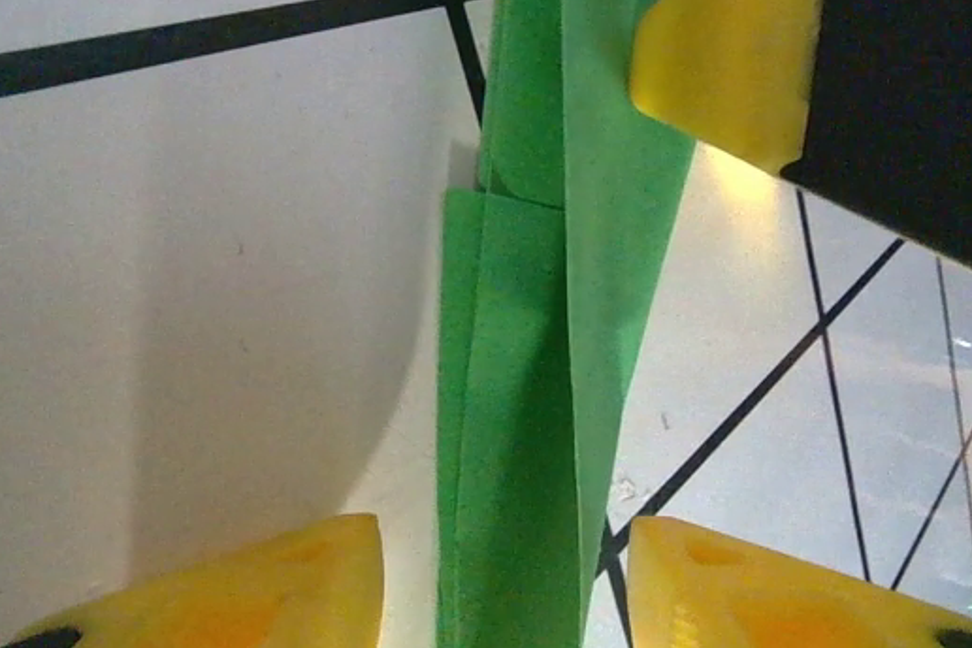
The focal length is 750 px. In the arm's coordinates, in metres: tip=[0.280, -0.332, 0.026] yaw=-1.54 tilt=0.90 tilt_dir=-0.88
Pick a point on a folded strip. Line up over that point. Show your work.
Folded strip: pixel (545, 388)
Going straight down, the gripper lands at: (417, 523)
Offset right in the picture: about 0.022 m
Offset up in the picture: about 0.018 m
Picture right, in the arm's axes = (cos(yaw), sin(yaw)) = (cos(-1.54), sin(-1.54)) = (0.031, -1.000)
Picture up, in the arm's axes = (-sin(yaw), cos(yaw)) = (1.000, 0.031)
Move = offset right * picture right + offset up * picture up = 0.022 * (0.031, -1.000) + 0.018 * (1.000, 0.031) = (0.019, -0.021) m
New position = tip + move = (0.280, -0.332) + (0.019, -0.021) = (0.299, -0.353) m
Distance to move = sqrt(0.019^2 + (-0.021)^2) = 0.028 m
Lined up already (within 0.02 m)? 0.028 >= 0.02, so no
